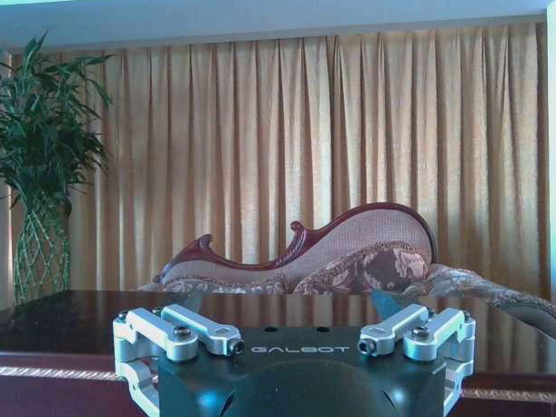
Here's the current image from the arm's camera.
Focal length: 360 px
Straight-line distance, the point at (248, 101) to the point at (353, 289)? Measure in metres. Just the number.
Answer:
1.66
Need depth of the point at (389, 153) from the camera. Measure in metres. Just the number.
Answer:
2.70
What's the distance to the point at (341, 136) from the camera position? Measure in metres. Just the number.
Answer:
2.73
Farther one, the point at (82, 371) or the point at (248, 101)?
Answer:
point at (248, 101)
